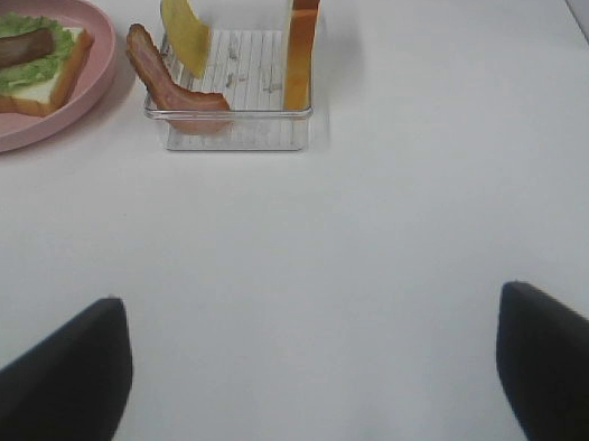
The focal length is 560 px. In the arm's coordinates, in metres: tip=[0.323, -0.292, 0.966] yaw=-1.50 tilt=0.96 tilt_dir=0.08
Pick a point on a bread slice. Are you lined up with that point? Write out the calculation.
Bread slice: pixel (306, 18)
Where the gripper would land if lowered straight down: below the picture
Gap right in the picture ~ 0.004 m
Gap up in the picture ~ 0.300 m
Picture right, in the arm's axes = (cos(yaw), sin(yaw)) = (cos(-1.50), sin(-1.50)) = (0.071, -0.997)
Picture up, in the arm's axes = (-sin(yaw), cos(yaw)) = (0.997, 0.071)
Move = gap right * picture right + gap up * picture up = 0.004 * (0.071, -0.997) + 0.300 * (0.997, 0.071) = (0.299, 0.017) m
New position = tip + move = (0.323, -0.292) + (0.299, 0.017) = (0.622, -0.275) m
Length of the move = sqrt(0.299**2 + 0.017**2) = 0.299 m
Lined up (within 0.02 m)? 0.299 >= 0.02, so no
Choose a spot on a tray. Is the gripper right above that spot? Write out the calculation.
Tray: pixel (232, 130)
Where the gripper would land if lowered straight down: below the picture
Gap right in the picture ~ -0.055 m
Gap up in the picture ~ 0.252 m
Picture right, in the arm's axes = (cos(yaw), sin(yaw)) = (cos(-1.50), sin(-1.50)) = (0.071, -0.997)
Picture up, in the arm's axes = (-sin(yaw), cos(yaw)) = (0.997, 0.071)
Move = gap right * picture right + gap up * picture up = -0.055 * (0.071, -0.997) + 0.252 * (0.997, 0.071) = (0.247, 0.073) m
New position = tip + move = (0.323, -0.292) + (0.247, 0.073) = (0.570, -0.219) m
Length of the move = sqrt(0.247**2 + 0.073**2) = 0.258 m
Lined up (within 0.02 m)? 0.258 >= 0.02, so no
